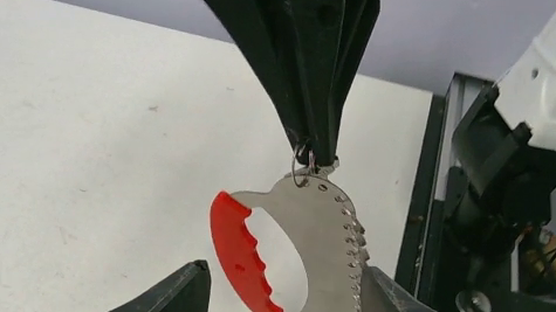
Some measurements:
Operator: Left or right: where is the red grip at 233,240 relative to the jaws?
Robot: left
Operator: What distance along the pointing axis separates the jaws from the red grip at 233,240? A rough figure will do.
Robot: 3 inches
